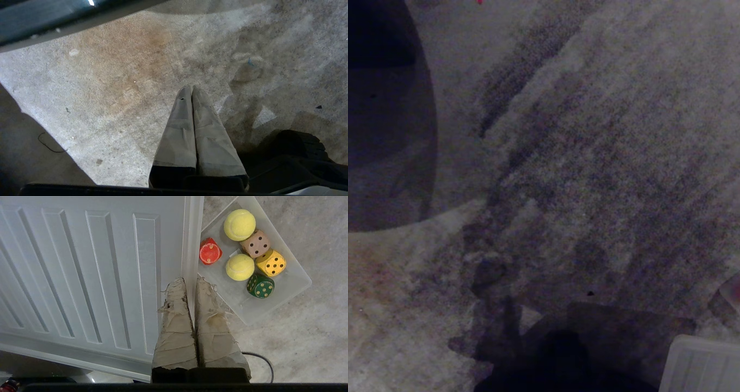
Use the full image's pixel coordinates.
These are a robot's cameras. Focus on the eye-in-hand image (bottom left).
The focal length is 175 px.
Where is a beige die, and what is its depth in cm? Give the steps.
Pixel: (255, 243)
Edge pixels: (251, 236), (264, 254)
Size in the image = √((264 - 251)² + (254 - 236)²) = 22 px
Actual size ≈ 5.1 cm
Distance = focal length × actual size / size in the image = 175 × 5.1 / 22 = 40.6 cm
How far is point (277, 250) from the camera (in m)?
0.391
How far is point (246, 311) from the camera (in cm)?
48.3
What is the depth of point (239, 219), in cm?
36.2
